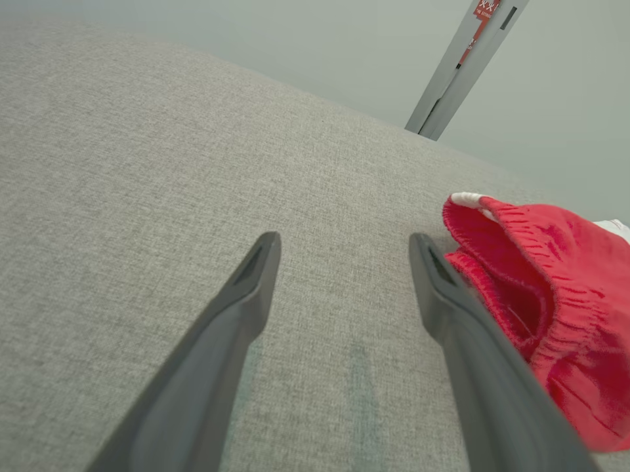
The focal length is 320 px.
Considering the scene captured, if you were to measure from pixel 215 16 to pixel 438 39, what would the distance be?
368 millimetres

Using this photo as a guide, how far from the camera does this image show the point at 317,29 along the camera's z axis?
0.513 m

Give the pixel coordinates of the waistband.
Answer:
[525, 263]

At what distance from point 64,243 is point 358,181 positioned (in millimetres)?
165

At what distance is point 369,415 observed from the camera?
0.416ft

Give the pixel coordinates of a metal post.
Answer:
(461, 65)

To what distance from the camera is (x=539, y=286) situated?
139 mm

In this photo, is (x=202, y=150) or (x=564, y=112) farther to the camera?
(x=564, y=112)

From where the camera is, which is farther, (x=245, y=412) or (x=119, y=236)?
(x=119, y=236)

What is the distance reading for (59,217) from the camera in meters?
0.144

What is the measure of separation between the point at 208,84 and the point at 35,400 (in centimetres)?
23.1

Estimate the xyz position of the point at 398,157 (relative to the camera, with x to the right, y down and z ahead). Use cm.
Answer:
(7.2, -6.8, 26.9)

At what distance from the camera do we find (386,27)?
0.501 metres

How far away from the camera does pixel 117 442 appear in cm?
5.4

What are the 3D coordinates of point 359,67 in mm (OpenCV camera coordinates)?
(79, -296, 548)

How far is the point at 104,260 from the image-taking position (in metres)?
0.137

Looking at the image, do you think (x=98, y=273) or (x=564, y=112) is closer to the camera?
(x=98, y=273)

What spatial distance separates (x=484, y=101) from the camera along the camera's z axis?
56.6 centimetres

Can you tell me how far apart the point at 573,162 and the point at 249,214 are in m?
0.745
